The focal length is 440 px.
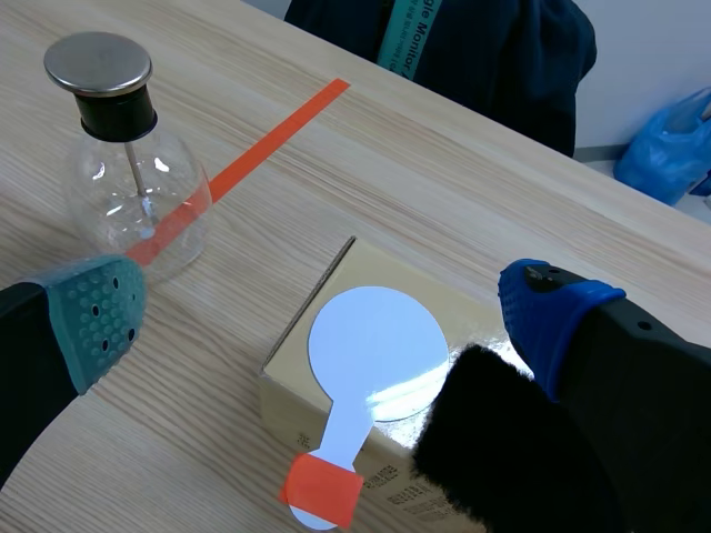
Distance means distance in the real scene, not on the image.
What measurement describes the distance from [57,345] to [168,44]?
0.522 m

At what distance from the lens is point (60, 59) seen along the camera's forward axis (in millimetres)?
221

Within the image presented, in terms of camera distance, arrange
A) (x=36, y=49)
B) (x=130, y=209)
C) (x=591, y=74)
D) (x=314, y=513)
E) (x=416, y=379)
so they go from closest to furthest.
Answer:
(x=314, y=513) → (x=416, y=379) → (x=130, y=209) → (x=36, y=49) → (x=591, y=74)

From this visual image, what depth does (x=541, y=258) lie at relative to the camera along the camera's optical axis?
41.1cm

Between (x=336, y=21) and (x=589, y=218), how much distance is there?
407mm

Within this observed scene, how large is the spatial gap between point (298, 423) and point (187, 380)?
108mm

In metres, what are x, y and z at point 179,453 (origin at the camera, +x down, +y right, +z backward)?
(0.118, -0.114, -0.268)

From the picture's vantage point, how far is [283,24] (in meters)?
0.564

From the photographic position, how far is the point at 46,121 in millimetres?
400

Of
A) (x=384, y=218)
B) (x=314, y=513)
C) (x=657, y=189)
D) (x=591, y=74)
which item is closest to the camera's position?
(x=314, y=513)

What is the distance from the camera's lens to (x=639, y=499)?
0.232ft

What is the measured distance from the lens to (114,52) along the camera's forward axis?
0.233 meters

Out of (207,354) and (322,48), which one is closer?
(207,354)

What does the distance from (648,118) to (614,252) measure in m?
1.518

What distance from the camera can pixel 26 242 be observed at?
0.328 m

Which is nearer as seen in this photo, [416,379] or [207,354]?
[416,379]

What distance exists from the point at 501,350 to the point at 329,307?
0.304 ft

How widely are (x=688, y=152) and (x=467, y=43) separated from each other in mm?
1429

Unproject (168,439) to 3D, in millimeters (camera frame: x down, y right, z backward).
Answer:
(110, -122, -271)

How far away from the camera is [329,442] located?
187mm

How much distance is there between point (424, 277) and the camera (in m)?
0.245

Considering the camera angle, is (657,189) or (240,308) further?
(657,189)

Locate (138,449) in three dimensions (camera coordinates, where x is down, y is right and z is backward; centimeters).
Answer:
(11.4, -13.8, -26.5)
